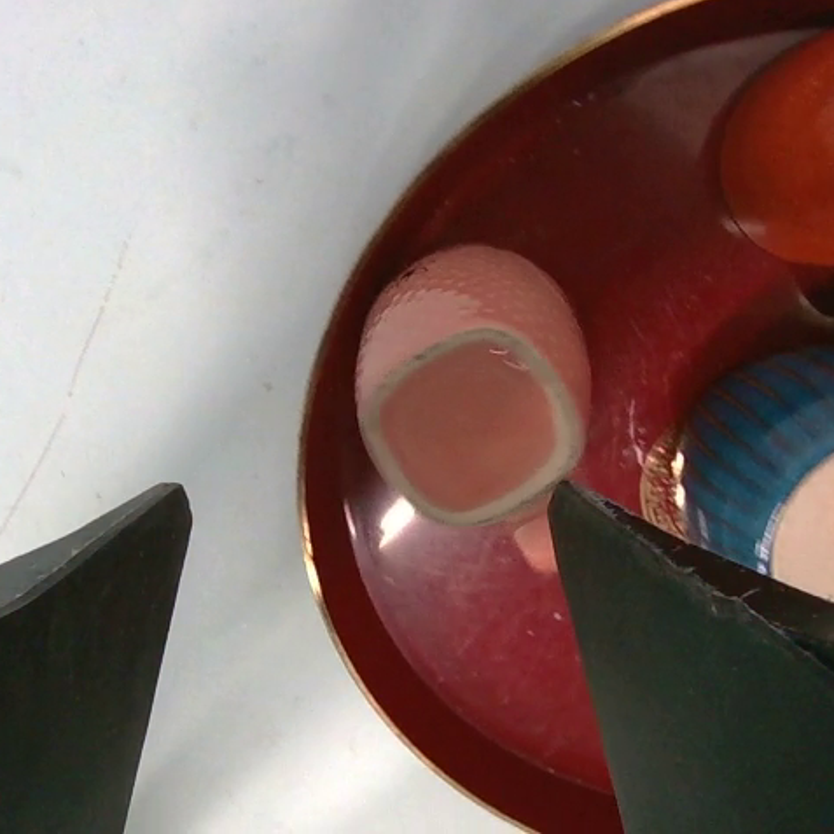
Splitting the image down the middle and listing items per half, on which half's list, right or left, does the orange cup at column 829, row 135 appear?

Right

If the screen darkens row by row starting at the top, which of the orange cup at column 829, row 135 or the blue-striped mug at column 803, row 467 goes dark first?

The orange cup

